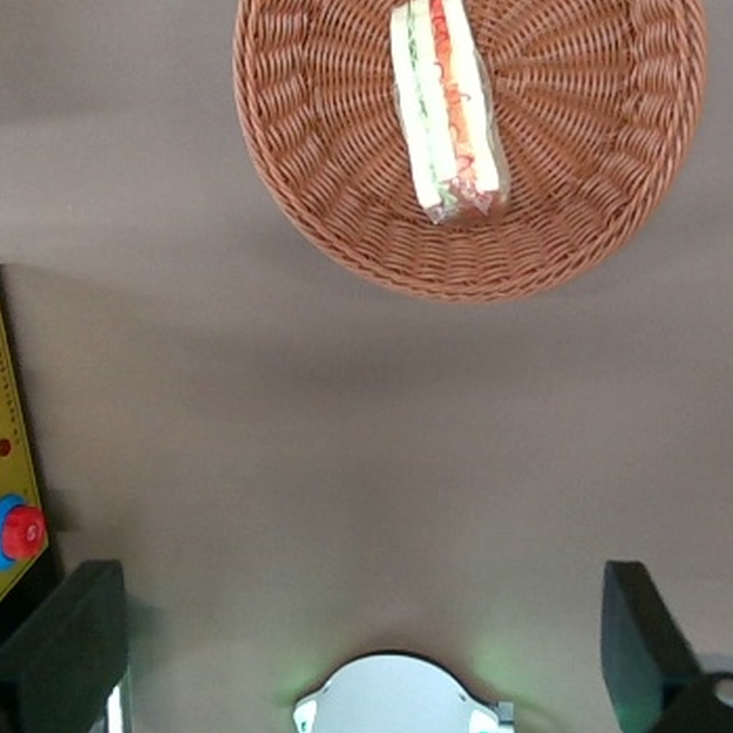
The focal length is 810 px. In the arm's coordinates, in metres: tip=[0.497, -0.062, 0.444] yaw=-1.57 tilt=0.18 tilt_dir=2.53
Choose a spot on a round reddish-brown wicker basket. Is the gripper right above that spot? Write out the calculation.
Round reddish-brown wicker basket: at (321, 179)
Going straight down, the gripper lands at: (474, 195)
Error right in the picture ≈ -0.103 m
Error up in the picture ≈ 0.017 m
Picture right, in the arm's axes = (cos(yaw), sin(yaw)) = (cos(-1.57), sin(-1.57)) = (0.001, -1.000)
Picture up, in the arm's axes = (-sin(yaw), cos(yaw)) = (1.000, 0.001)
Move = error right × picture right + error up × picture up = -0.103 × (0.001, -1.000) + 0.017 × (1.000, 0.001) = (0.017, 0.103) m
Goal = tip + move = (0.497, -0.062) + (0.017, 0.103) = (0.514, 0.041) m
Distance to move = √(0.017² + 0.103²) = 0.104 m
Lined up (within 0.02 m)? 0.104 ≥ 0.02, so no
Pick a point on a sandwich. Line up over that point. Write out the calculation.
Sandwich: at (447, 103)
Going straight down, the gripper lands at: (474, 195)
Error right in the picture ≈ -0.011 m
Error up in the picture ≈ 0.070 m
Picture right, in the arm's axes = (cos(yaw), sin(yaw)) = (cos(-1.57), sin(-1.57)) = (0.001, -1.000)
Picture up, in the arm's axes = (-sin(yaw), cos(yaw)) = (1.000, 0.001)
Move = error right × picture right + error up × picture up = -0.011 × (0.001, -1.000) + 0.070 × (1.000, 0.001) = (0.070, 0.011) m
Goal = tip + move = (0.497, -0.062) + (0.070, 0.011) = (0.567, -0.051) m
Distance to move = √(0.070² + 0.011²) = 0.071 m
Lined up before the move (within 0.02 m)? 0.071 ≥ 0.02, so no
